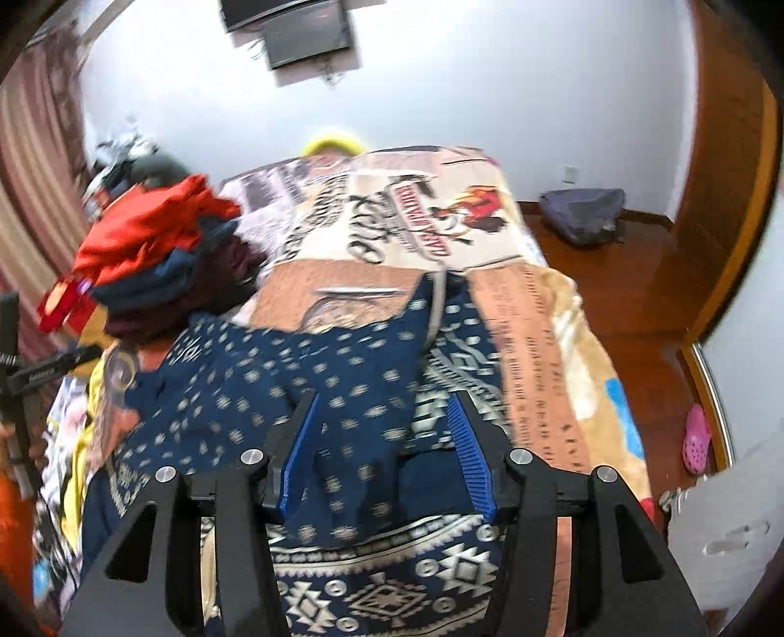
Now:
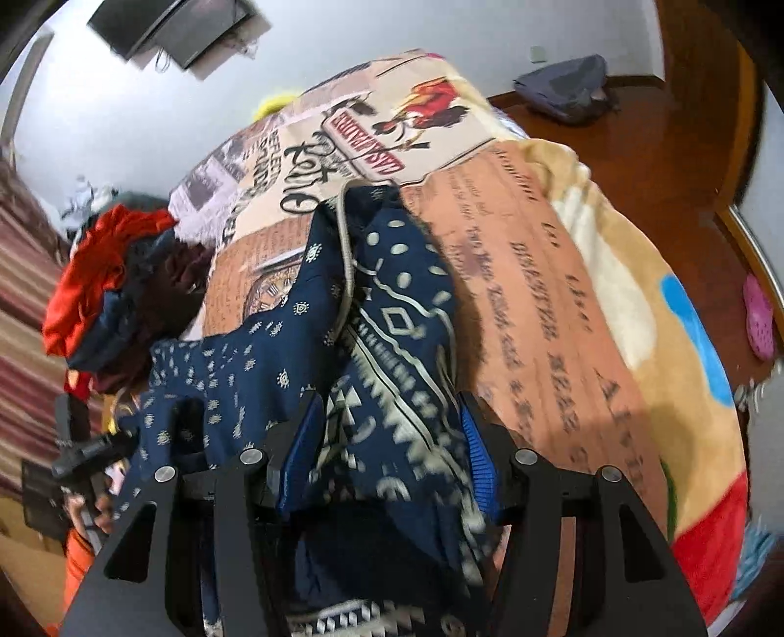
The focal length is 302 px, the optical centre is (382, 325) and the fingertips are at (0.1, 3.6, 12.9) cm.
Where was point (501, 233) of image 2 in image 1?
[521, 329]
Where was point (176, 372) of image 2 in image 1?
[228, 347]
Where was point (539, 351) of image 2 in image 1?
[532, 396]
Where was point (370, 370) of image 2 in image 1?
[442, 385]
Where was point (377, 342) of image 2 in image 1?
[447, 371]
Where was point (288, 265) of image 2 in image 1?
[352, 298]
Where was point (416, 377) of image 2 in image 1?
[474, 393]
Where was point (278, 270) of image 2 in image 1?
[341, 299]
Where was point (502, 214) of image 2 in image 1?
[523, 318]
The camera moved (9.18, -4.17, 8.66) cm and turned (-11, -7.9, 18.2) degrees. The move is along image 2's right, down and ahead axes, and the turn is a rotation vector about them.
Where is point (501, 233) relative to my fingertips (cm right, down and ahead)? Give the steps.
In image 1: (521, 329)
Lens distortion: too large to triangulate
Depth by eye ≈ 17.3 cm
Right of the camera ≈ 7.5 cm
Down from the camera ≈ -5.8 cm
Offset = (right, down, depth) − fingertips = (7.5, -5.8, 17.3) − (0.1, 3.6, 12.9) = (7.4, -9.4, 4.4) cm
Is that point where the fingertips would close? no
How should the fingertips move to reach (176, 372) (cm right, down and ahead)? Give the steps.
In image 1: (228, 347)
Lens distortion: too large to triangulate
Depth by eye ≈ 26.7 cm
Right of the camera ≈ -22.1 cm
Down from the camera ≈ 5.0 cm
Offset = (right, down, depth) − fingertips = (-22.1, 5.0, 26.7) − (0.1, 3.6, 12.9) = (-22.2, 1.4, 13.8) cm
Is that point where the fingertips would close? no
